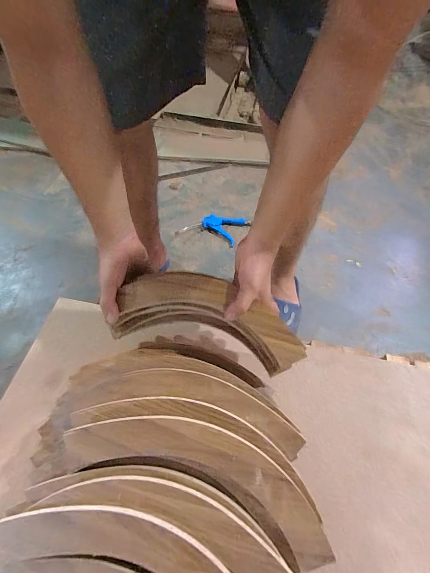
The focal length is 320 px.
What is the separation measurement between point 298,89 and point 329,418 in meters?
0.532

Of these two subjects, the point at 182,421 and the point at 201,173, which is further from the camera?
the point at 201,173

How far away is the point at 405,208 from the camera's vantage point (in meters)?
1.216

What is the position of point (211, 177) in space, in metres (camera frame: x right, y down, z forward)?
(-0.011, -0.394, 1.157)

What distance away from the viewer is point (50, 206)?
3.536ft

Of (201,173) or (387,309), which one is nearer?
(387,309)

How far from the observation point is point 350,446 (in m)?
0.556

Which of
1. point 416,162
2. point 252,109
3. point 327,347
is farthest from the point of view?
point 252,109

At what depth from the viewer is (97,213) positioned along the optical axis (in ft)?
1.618

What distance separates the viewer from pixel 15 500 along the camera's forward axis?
0.498 m

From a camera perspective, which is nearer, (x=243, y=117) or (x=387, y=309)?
(x=387, y=309)

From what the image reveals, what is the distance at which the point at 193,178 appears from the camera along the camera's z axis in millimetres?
1148

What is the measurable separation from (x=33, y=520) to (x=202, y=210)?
0.931 meters

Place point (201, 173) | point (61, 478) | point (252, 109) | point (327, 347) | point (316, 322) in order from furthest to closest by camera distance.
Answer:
point (252, 109)
point (201, 173)
point (316, 322)
point (327, 347)
point (61, 478)

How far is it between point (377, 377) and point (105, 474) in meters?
0.530

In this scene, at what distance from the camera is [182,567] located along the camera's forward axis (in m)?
0.345

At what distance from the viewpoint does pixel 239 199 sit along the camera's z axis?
3.696ft

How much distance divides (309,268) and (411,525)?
2.145ft

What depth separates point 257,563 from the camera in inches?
13.84

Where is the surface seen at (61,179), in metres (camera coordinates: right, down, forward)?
(-0.556, -0.388, 1.154)

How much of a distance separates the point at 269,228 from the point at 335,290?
56.5 cm

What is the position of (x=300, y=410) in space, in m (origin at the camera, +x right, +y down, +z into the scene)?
(0.160, 0.232, 0.593)

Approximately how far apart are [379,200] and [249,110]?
0.726 metres
